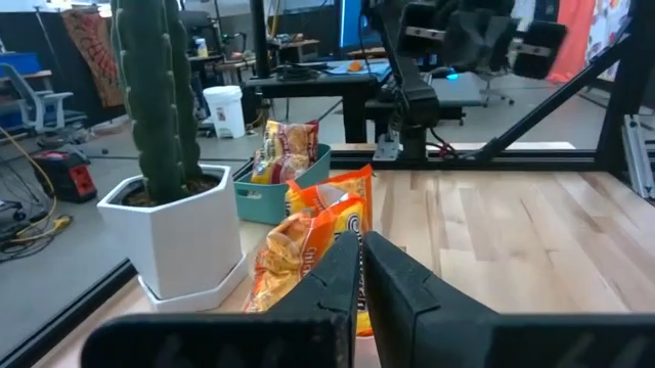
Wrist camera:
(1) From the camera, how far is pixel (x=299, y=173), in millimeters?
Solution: Pixel (x=299, y=173) sits about 560 mm away.
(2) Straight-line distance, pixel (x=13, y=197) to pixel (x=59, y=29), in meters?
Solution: My estimate is 2.850 m.
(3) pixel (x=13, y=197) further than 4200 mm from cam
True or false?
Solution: false
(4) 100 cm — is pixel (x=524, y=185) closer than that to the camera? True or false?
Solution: true
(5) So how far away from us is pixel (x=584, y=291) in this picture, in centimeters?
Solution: Depth: 35.6 cm.
